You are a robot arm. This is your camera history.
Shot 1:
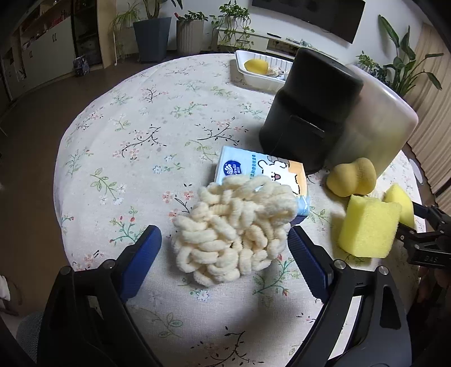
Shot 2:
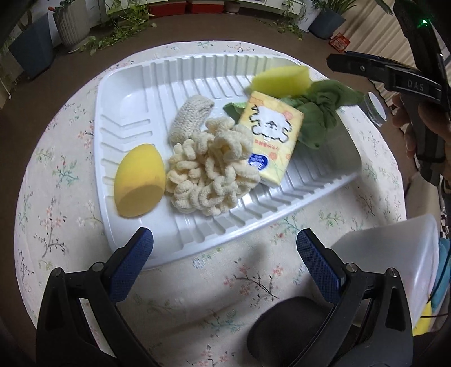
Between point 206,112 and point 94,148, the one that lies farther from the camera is point 206,112.
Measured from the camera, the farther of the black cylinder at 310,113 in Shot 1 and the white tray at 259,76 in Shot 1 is the white tray.
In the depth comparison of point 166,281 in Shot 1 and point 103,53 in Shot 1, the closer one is point 166,281 in Shot 1.
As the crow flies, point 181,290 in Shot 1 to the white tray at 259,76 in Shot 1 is 30.0 centimeters.
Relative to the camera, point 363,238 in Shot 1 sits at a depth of 10.4 centimeters.
